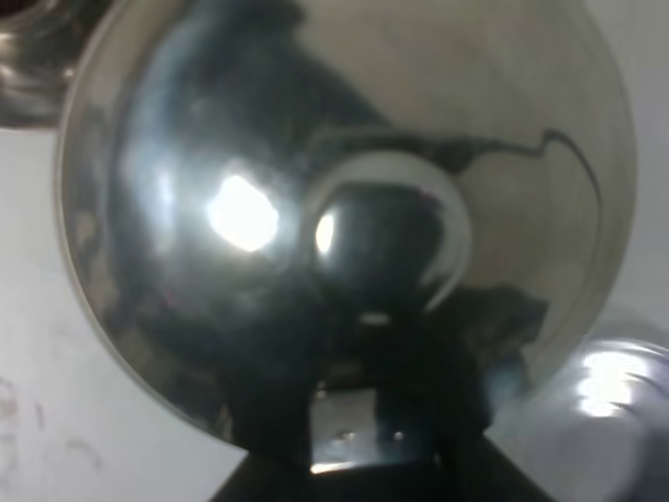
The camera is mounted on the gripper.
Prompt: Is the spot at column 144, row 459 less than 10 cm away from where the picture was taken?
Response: No.

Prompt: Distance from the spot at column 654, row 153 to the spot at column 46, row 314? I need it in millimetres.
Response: A straight line from the spot at column 46, row 314 to the spot at column 654, row 153 would be 202 mm long.

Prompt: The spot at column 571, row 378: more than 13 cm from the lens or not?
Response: Yes.

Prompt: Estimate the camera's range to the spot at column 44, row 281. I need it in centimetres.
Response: The camera is separated from the spot at column 44, row 281 by 19.5 cm.

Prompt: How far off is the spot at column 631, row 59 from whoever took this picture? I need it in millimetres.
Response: In camera coordinates, the spot at column 631, row 59 has a depth of 208 mm.

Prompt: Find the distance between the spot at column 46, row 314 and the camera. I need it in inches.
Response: The depth of the spot at column 46, row 314 is 7.7 in.

